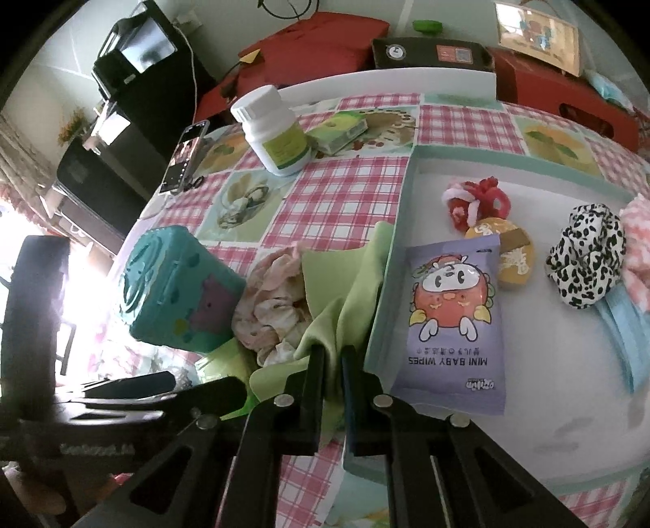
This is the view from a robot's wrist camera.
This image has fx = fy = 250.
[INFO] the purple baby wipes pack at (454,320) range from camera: 4.4 in.
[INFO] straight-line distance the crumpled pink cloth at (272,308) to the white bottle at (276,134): 6.8 in.
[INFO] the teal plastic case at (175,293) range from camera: 5.1 in.
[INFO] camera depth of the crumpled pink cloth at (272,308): 6.3 in.
